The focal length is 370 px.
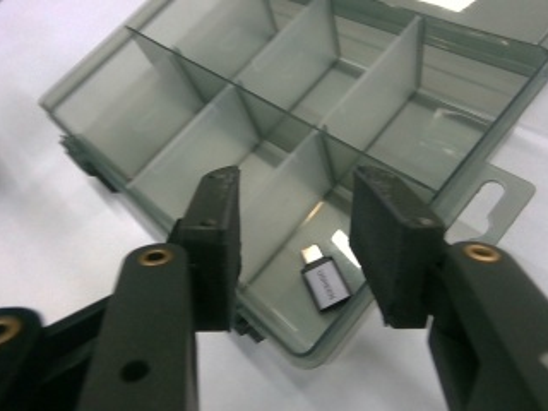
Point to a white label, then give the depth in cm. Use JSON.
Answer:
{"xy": [324, 281], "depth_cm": 14.7}

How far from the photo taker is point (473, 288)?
62mm

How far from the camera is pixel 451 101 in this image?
0.565ft

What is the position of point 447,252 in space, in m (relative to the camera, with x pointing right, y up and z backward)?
(0.034, -0.009, -0.073)

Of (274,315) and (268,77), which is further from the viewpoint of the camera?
(268,77)

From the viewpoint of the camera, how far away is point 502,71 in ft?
0.47

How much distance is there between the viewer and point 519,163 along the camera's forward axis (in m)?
0.15

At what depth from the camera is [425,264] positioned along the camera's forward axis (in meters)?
0.08

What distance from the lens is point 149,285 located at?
2.54 inches

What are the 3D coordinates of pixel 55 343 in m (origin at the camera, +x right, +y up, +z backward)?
(-0.038, -0.024, -0.063)

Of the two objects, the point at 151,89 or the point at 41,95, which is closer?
the point at 151,89

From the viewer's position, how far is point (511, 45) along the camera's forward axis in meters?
0.13

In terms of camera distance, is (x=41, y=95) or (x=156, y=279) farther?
(x=41, y=95)

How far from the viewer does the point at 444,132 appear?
16.8 cm

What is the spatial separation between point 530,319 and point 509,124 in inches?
3.59

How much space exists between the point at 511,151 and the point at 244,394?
5.78 inches

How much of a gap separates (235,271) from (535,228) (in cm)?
12.0

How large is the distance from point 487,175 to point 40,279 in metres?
0.21
